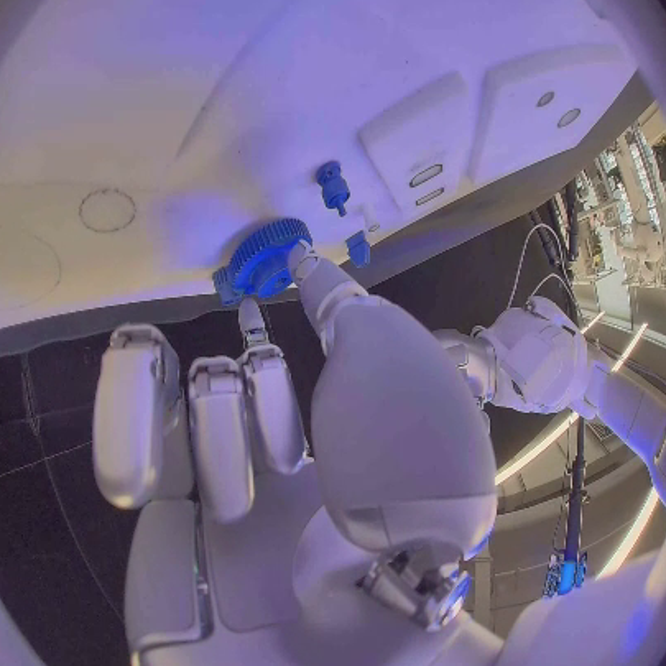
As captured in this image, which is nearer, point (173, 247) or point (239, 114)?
point (239, 114)

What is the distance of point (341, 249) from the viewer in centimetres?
24.0

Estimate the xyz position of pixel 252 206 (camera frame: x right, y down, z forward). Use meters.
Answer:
(-0.043, -0.055, 0.107)

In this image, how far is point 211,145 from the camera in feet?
0.199

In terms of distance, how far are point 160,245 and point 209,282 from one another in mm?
76

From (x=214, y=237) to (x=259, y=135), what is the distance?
0.066m

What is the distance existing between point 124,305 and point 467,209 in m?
0.394

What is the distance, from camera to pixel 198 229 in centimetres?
10.0

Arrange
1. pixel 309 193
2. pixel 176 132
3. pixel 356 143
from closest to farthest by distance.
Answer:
pixel 176 132 → pixel 356 143 → pixel 309 193

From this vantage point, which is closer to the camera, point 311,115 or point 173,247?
point 311,115

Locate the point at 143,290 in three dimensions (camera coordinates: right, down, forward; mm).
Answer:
(-135, -25, 122)

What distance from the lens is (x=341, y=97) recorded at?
0.213 feet

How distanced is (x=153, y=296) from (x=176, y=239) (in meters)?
0.072

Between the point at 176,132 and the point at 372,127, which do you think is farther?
the point at 372,127

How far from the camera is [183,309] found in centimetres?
19.9

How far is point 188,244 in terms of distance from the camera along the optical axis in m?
0.107

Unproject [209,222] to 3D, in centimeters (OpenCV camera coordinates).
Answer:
(-6.5, -4.7, 10.1)

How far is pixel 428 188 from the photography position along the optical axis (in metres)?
0.146

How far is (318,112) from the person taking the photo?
6.8 cm

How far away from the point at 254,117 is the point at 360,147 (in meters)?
0.057

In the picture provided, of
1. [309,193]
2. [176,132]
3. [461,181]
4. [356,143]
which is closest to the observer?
[176,132]

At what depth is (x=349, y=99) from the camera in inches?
2.63

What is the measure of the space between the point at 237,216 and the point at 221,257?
4.3cm
